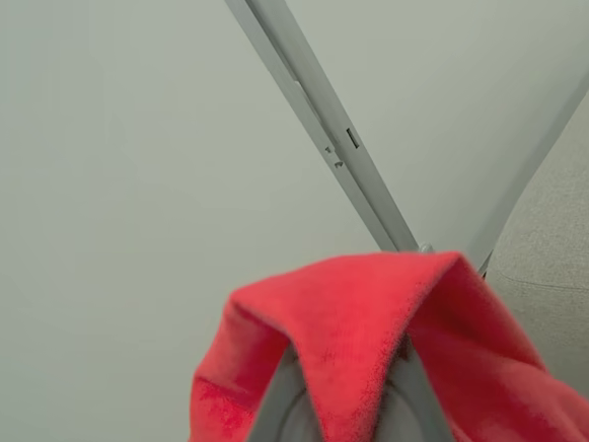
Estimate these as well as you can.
d_depth(the spot at pixel [538, 126], the spot at pixel [136, 117]) - 534 millimeters
estimated depth of the spot at pixel [153, 343] - 610 millimeters
the spot at pixel [0, 403] vs the spot at pixel [564, 69] closest - the spot at pixel [0, 403]
